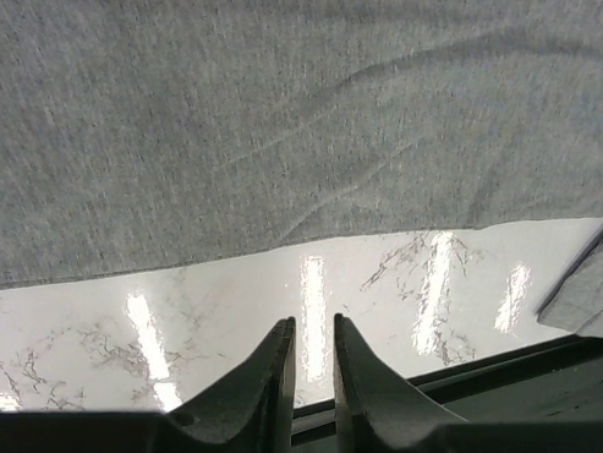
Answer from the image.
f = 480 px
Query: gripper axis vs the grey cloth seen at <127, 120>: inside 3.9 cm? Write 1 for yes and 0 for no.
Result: 0
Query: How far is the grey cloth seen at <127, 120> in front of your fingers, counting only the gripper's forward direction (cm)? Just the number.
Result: 6.7
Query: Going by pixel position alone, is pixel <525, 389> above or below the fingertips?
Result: below
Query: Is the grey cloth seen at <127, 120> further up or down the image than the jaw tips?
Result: up
